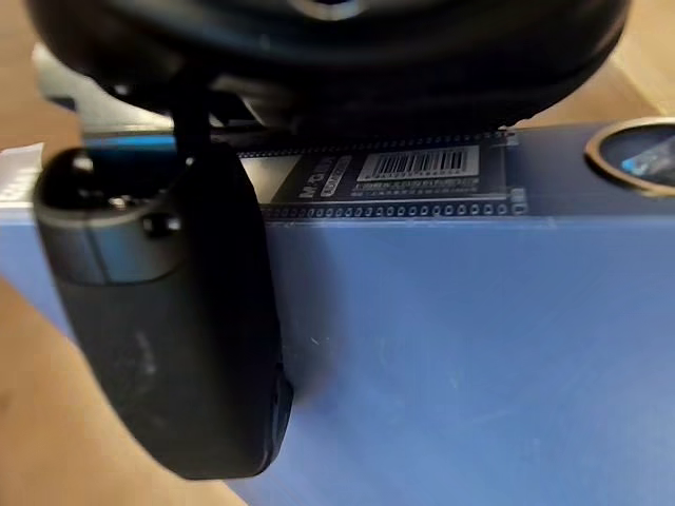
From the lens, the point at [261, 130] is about 8.6 centimeters away.
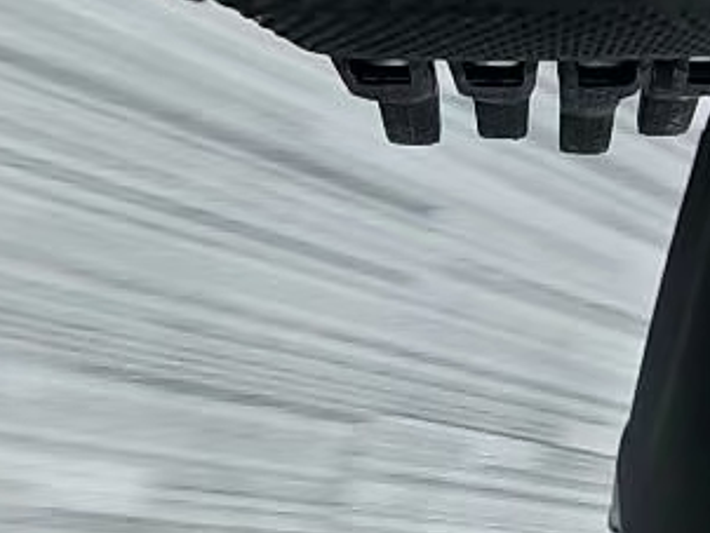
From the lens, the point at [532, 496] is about 76.1 centimeters away.
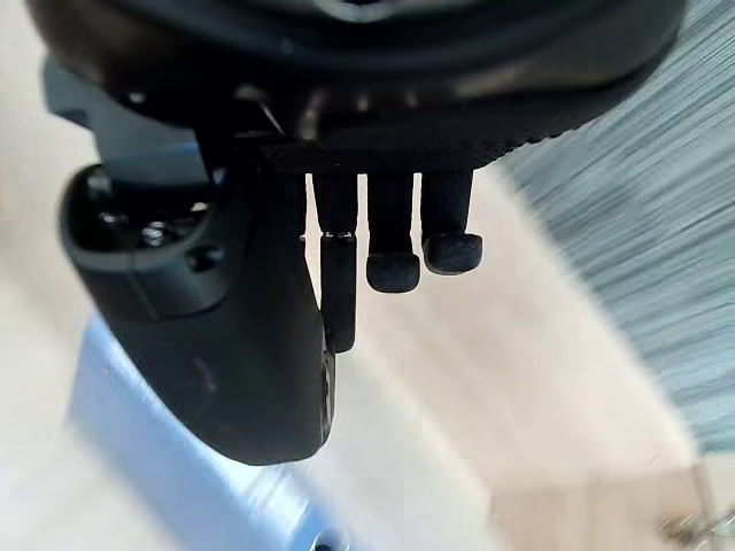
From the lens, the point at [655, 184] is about 45.4 centimeters away.
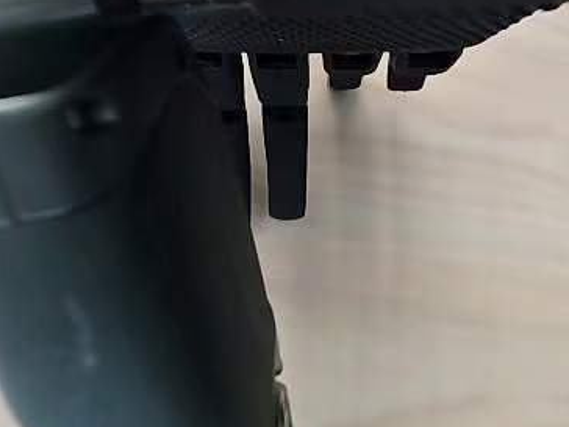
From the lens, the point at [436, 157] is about 21.3 centimeters away.
